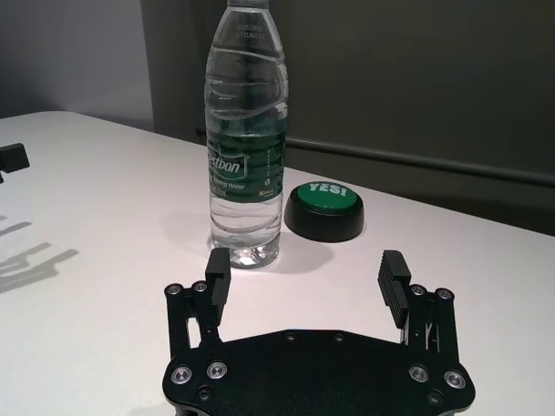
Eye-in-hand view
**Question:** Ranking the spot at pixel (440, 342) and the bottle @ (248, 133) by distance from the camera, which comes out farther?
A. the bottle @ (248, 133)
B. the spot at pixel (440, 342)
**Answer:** A

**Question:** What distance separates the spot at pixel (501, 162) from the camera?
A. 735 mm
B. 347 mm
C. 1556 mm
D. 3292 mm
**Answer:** A

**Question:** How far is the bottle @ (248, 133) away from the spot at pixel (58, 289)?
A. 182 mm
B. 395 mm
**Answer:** A

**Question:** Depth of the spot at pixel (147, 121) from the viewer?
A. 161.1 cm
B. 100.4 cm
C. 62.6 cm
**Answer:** C

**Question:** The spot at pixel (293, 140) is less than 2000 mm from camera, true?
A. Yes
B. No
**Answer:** A

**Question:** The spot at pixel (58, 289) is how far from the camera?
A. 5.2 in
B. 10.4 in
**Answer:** B

